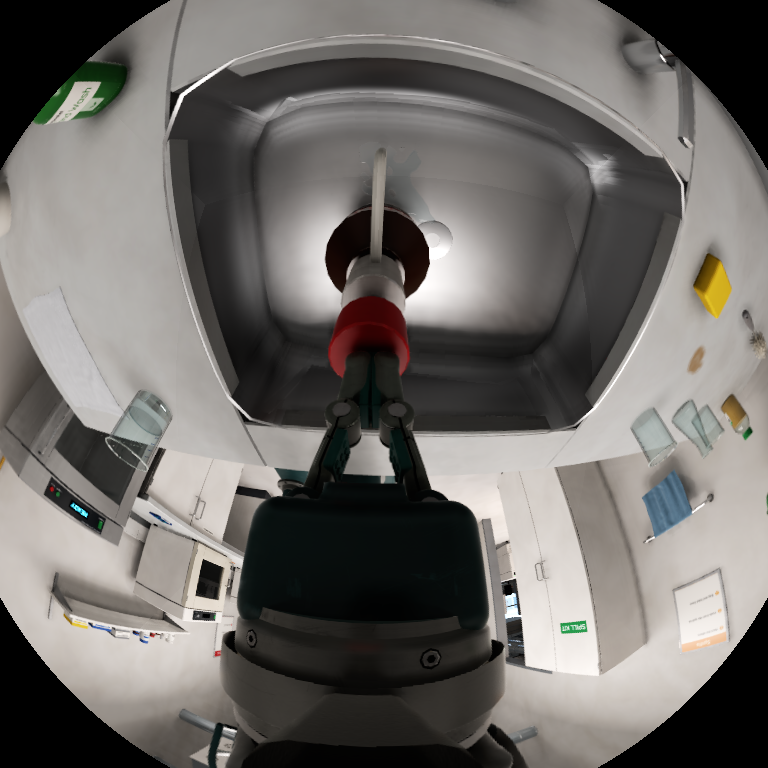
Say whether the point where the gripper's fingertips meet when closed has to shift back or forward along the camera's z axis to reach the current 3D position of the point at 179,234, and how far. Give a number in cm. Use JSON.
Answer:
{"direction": "forward", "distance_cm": 5.0}

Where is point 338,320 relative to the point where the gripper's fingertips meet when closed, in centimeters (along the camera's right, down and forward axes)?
(-1.8, -3.0, 1.2)

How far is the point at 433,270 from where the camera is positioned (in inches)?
15.45

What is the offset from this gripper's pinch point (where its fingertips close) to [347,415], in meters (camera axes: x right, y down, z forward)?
(-0.007, 0.014, -0.028)

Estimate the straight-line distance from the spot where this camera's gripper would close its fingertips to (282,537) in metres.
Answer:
0.082

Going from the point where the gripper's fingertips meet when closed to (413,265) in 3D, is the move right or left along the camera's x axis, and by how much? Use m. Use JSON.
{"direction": "right", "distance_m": 0.033}

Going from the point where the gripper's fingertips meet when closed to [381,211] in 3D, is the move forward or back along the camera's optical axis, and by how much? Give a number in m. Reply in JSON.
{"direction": "forward", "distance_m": 0.029}

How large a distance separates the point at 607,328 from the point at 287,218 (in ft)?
1.703

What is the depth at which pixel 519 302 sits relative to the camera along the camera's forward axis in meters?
0.423

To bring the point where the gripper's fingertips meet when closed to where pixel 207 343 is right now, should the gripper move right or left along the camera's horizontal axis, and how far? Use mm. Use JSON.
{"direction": "left", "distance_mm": 197}

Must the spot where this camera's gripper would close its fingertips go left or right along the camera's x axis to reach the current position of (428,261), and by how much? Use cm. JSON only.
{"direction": "right", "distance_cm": 5.1}

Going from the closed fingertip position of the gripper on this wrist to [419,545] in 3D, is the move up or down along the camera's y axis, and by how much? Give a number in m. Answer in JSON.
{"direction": "down", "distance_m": 0.037}

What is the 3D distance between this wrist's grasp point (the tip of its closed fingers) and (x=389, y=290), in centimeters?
7.4

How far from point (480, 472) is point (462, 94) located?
22.48 inches

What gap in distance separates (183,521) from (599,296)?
1915 millimetres

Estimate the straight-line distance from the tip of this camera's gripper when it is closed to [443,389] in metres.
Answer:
0.328

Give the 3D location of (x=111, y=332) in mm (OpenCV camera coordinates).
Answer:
(-389, -74, 229)

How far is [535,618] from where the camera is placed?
1.120 metres

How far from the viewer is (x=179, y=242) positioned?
17.4 centimetres

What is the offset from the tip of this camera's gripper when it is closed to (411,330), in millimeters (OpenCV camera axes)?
(55, -94, 351)
